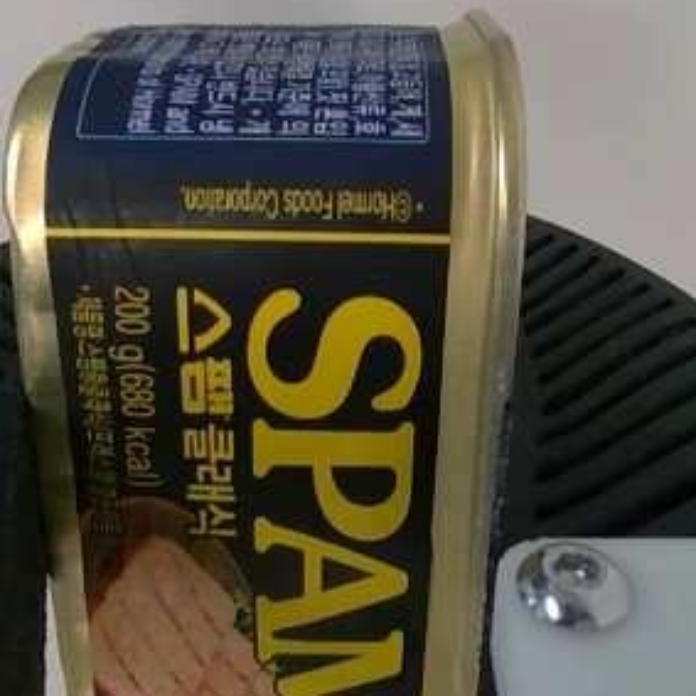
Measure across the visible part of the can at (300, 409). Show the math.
True size: about 4.4 cm
Edge pixels: (35, 409), (502, 409)
Size in the image = 502 - 35 = 467 px
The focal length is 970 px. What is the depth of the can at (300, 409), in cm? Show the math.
Depth = focal length * true size / size in the image = 970 * 4.4 / 467 = 9.1 cm
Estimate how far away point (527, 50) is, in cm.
33.0
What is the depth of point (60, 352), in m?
0.090
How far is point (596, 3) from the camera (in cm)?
33.9
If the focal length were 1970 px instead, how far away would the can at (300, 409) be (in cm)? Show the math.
Depth = focal length * true size / size in the image = 1970 * 4.4 / 467 = 18.6 cm
